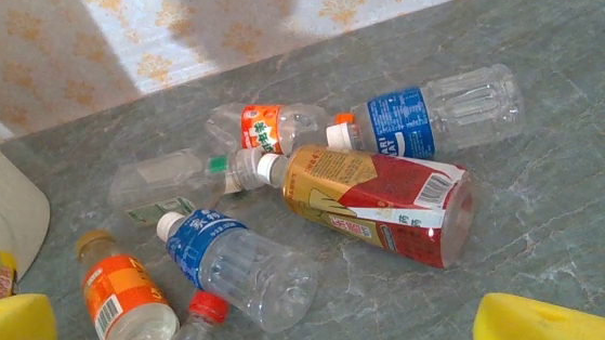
The blue-labelled bottle located at (266,279) stays where it is. Does the barcoded bottle located at (134,321) need to be moved left or right to reach it? Right.
Is a finger opening of 1 inch too small for the blue-labelled bottle located at (266,279)? Answer yes or no. Yes.
